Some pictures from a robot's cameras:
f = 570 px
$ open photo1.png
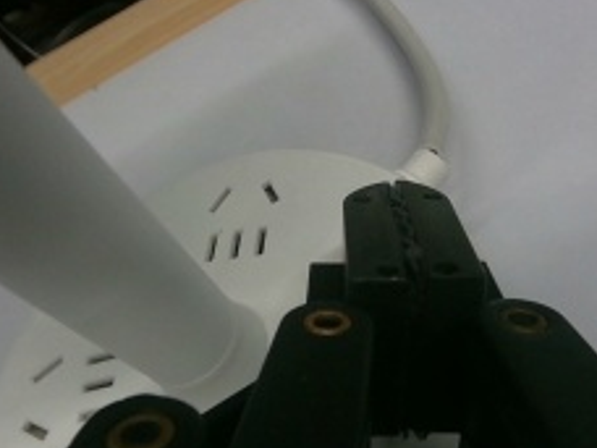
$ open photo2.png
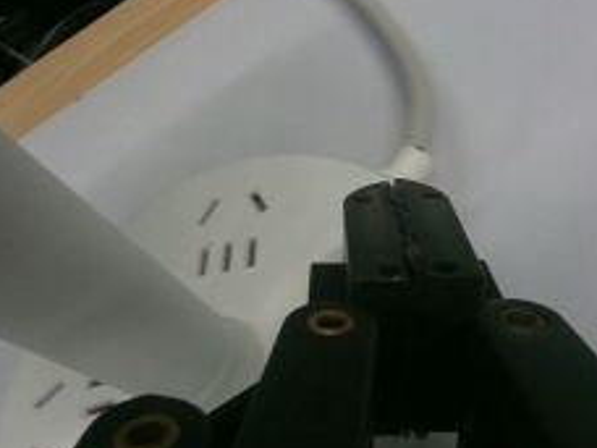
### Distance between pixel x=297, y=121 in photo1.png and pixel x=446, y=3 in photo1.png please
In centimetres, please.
The distance of pixel x=297, y=121 in photo1.png from pixel x=446, y=3 in photo1.png is about 7.4 cm.

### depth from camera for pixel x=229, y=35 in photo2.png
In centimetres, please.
Pixel x=229, y=35 in photo2.png sits 24.0 cm from the camera.

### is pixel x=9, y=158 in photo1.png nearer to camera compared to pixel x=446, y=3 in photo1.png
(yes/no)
Yes

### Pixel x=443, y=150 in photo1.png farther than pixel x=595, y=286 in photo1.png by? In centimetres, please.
Compared with pixel x=595, y=286 in photo1.png, pixel x=443, y=150 in photo1.png is farther from the lens by 3.8 cm.

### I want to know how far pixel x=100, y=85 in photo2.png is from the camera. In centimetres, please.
Pixel x=100, y=85 in photo2.png sits 26.1 cm from the camera.

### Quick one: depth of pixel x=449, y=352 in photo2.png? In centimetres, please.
Looking through the camera, pixel x=449, y=352 in photo2.png is about 7.7 cm away.

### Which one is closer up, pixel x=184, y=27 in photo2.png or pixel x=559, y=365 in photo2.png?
Checking pixel x=184, y=27 in photo2.png against pixel x=559, y=365 in photo2.png, the one with less depth is pixel x=559, y=365 in photo2.png.

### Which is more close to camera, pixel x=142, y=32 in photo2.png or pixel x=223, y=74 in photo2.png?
In the comparison between pixel x=142, y=32 in photo2.png and pixel x=223, y=74 in photo2.png, the closer to the camera is pixel x=223, y=74 in photo2.png.

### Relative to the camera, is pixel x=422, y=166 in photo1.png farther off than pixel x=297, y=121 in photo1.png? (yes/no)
No

